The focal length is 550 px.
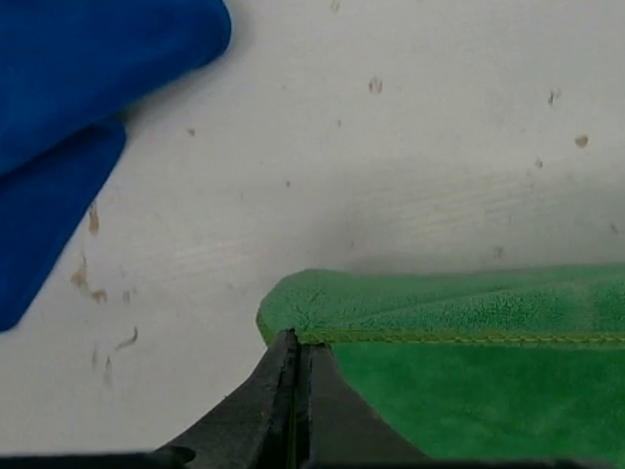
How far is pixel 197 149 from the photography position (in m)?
0.29

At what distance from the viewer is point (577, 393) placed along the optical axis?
0.25 meters

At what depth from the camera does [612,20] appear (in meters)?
0.27

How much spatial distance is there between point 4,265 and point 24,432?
0.09 m

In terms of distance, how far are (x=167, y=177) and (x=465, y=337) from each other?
18.7cm

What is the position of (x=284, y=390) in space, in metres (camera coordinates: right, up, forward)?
(-0.005, -0.028, 0.100)

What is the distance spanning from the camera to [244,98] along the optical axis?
0.29 metres

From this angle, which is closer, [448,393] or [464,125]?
[448,393]

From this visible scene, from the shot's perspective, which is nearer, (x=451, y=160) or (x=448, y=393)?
(x=448, y=393)

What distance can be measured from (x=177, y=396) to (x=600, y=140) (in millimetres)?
252

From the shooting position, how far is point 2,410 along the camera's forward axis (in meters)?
0.30

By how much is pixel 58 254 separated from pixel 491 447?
240 millimetres

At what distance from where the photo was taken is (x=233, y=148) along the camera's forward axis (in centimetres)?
28.7

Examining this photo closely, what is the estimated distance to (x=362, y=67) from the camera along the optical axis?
0.28 metres

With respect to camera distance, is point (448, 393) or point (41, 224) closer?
point (448, 393)

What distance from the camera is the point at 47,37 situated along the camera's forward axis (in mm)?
266

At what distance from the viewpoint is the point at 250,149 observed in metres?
0.29

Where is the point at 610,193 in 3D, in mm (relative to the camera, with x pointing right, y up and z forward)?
(150, 21, 271)

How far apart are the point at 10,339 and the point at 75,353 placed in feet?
0.12

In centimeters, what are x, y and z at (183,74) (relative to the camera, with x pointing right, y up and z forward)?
(-6.3, 7.8, 27.2)

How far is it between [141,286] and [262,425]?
0.22 metres
